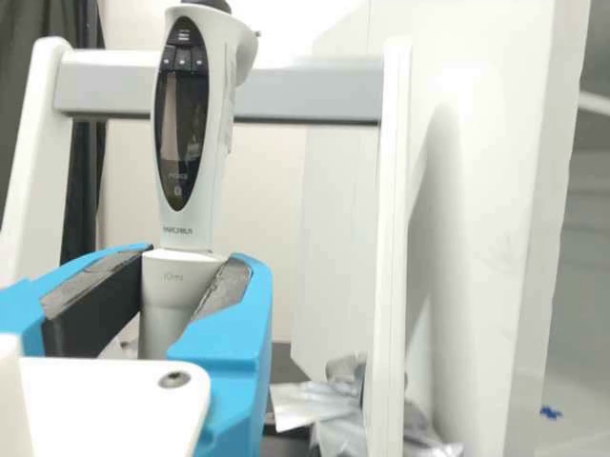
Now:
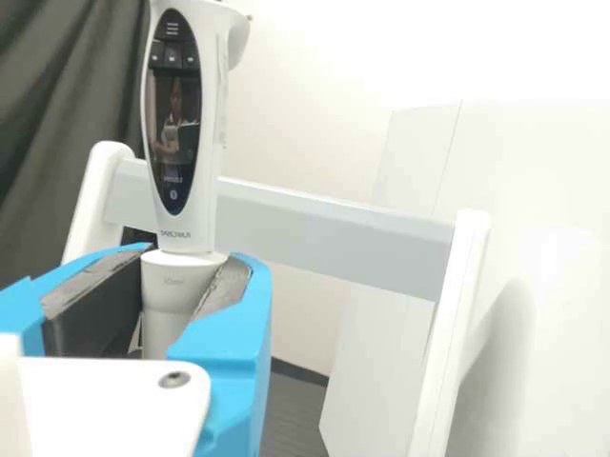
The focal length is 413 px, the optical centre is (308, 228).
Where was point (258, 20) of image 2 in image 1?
hidden
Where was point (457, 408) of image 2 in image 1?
[410, 242]
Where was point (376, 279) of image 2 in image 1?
[325, 112]
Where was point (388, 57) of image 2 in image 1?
[300, 41]
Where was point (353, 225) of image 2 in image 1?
[298, 68]
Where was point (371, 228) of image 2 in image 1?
[314, 68]
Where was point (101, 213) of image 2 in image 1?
[50, 101]
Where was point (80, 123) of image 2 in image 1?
out of view
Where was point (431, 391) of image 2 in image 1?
[386, 188]
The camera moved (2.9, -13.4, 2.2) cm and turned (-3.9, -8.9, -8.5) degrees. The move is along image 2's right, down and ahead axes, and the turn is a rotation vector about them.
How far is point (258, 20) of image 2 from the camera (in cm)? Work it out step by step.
Same point in image 1: hidden, so can't triangulate
Estimated depth ~ 114.0 cm
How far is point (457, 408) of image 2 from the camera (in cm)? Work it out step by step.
Same point in image 1: (410, 242)
Lens distortion: small
Corrected for the turn = (410, 242) rotated by (3.9, 8.9, 8.5) degrees = (480, 235)
Parallax in y = 235 - 408 = -173 px
Pixels from centre = 235 - 228 = 7 px
Depth = (focal length * move down - pixels from centre * move ahead) / parallax = (413 * (-13.4) - 7 * 2.2) / (-173) = (-5534.2 - 15.4) / (-173) = -5549.6 / (-173) = 32.1 cm
